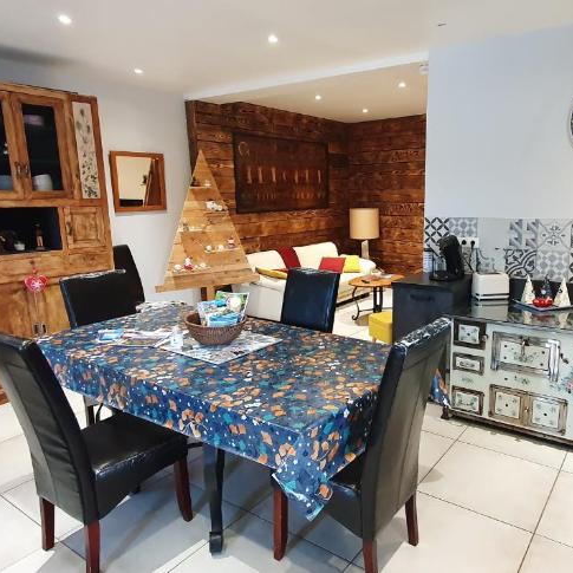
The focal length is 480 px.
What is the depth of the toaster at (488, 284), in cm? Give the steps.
Edges: (471, 286), (509, 286)
Physical size ≈ 24.5 cm
Size in the image = 509 - 471 = 38 px
Depth = focal length · physical size / size in the image = 480 · 24.5 / 38 = 309.5 cm
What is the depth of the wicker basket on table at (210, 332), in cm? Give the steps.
Edges: (183, 323), (241, 332)
Physical size ≈ 25.3 cm
Size in the image = √((241 - 183)² + (332 - 323)²) = 59 px
Depth = focal length · physical size / size in the image = 480 · 25.3 / 59 = 205.8 cm
